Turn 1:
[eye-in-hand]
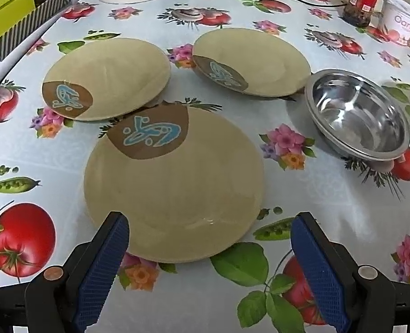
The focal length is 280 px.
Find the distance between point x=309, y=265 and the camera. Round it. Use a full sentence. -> The z-distance from the camera to point x=309, y=265 is 10 cm.
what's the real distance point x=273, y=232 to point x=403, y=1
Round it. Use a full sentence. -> A string stretched from point x=273, y=232 to point x=403, y=1 would measure 65 cm.
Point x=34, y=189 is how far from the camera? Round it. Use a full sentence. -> Looking through the camera, point x=34, y=189 is about 22 cm away.
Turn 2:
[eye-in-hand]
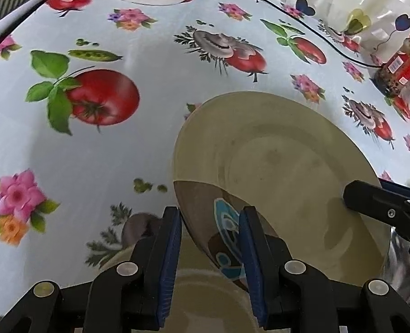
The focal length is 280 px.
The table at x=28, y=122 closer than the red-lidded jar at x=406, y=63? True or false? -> true
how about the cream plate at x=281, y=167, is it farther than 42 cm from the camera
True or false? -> false
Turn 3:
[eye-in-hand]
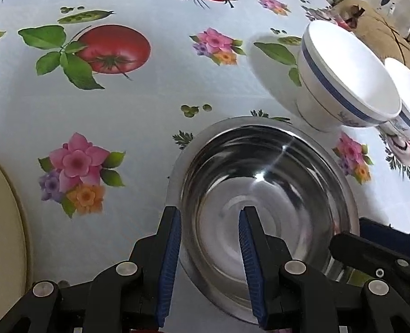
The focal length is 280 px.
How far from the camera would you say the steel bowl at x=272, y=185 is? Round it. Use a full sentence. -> Looking through the camera, the steel bowl at x=272, y=185 is about 20 cm away.
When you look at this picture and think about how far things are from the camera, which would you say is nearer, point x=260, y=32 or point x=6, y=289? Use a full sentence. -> Of point x=260, y=32 and point x=6, y=289, the one in front from the camera's view is point x=6, y=289.
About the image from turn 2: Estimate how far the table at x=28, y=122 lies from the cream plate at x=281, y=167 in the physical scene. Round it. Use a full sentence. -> The direct distance between the cream plate at x=281, y=167 and the table at x=28, y=122 works out to 20 cm.
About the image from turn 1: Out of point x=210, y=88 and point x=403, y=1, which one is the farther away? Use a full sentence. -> Out of point x=210, y=88 and point x=403, y=1, the one further from the camera is point x=403, y=1.
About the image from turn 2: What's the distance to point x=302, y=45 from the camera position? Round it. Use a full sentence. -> The camera is separated from point x=302, y=45 by 42 cm.
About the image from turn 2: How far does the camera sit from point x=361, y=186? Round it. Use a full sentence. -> Point x=361, y=186 appears at a camera distance of 16 cm.
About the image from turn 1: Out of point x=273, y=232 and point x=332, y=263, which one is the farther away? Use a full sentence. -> In terms of distance to the camera, between point x=273, y=232 and point x=332, y=263 the larger belongs to point x=273, y=232.
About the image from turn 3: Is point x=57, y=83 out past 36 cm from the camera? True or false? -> false
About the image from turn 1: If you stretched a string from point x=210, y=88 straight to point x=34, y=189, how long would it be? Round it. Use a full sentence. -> Point x=210, y=88 and point x=34, y=189 sit about 21 cm from each other.
